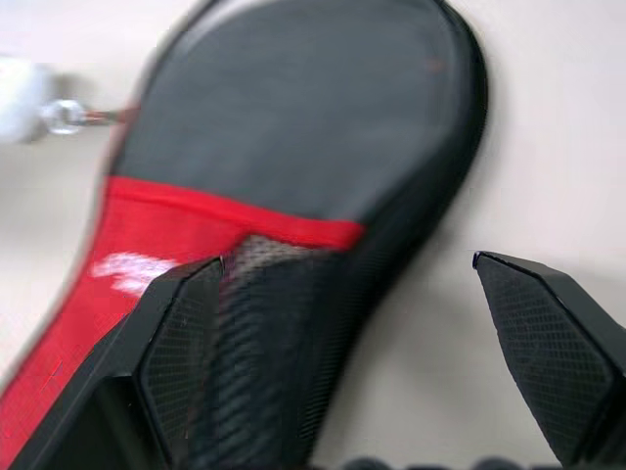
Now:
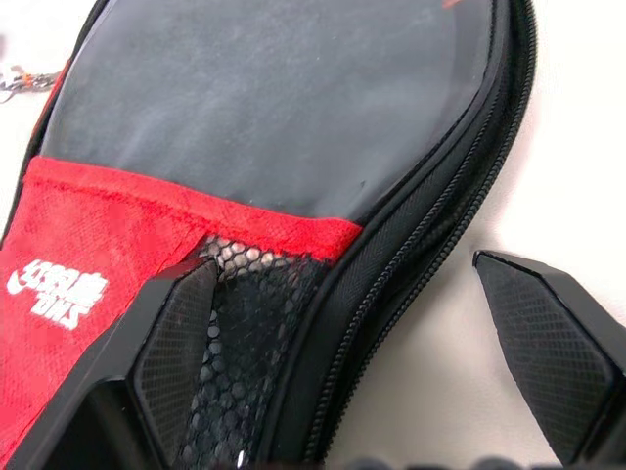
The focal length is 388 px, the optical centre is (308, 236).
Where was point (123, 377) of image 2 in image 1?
on the gripper
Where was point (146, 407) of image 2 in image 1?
on the gripper
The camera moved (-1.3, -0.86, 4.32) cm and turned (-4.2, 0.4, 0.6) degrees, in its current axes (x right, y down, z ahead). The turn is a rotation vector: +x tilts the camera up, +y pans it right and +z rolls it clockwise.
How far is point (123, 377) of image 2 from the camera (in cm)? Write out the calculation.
Match in image 1: it moves with the camera, so can't triangulate
Estimated depth ≈ 5.7 cm
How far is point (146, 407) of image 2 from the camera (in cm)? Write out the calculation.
Match in image 1: it moves with the camera, so can't triangulate
Estimated depth ≈ 6.1 cm
